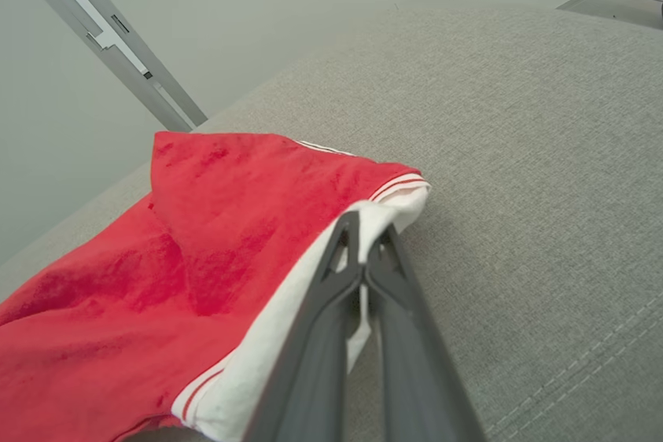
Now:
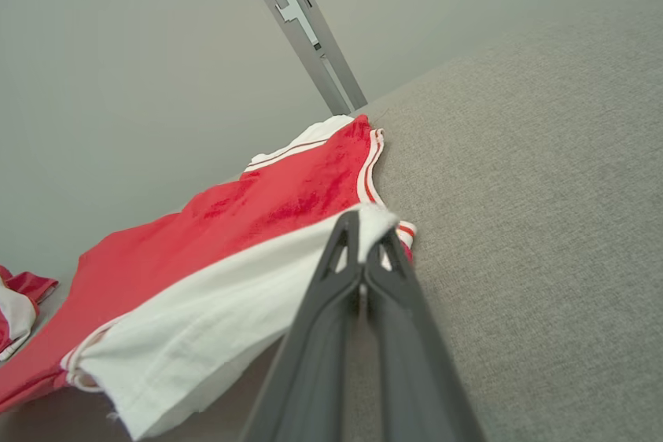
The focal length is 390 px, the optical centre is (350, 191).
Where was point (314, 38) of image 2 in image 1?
[141, 65]
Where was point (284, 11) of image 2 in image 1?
[99, 38]
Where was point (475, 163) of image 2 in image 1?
hidden
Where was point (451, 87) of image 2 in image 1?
[254, 113]
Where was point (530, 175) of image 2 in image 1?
hidden
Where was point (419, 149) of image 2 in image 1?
hidden
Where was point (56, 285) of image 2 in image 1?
out of view
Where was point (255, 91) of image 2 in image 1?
[82, 125]
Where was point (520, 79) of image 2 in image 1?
[304, 102]
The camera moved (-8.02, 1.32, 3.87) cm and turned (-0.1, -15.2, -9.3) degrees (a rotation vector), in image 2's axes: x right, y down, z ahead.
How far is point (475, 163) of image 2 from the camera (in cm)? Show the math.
Same point in image 1: hidden, so can't triangulate
Estimated depth ≈ 28.6 cm
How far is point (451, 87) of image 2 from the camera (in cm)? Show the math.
Same point in image 1: (254, 113)
Lens distortion: small
With the camera's turn undone = (254, 113) rotated by (0.1, 15.2, 9.3) degrees = (372, 108)
Shift in x = 372 - 451 = -79 px
Pixels from centre = 372 - 350 = 22 px
Depth = (focal length · move right - pixels from centre · move ahead) / shift = (390 · (-8.02) - 22 · 3.87) / (-79) = (-3127.8 - 85.14) / (-79) = -3212.94 / (-79) = 40.7 cm
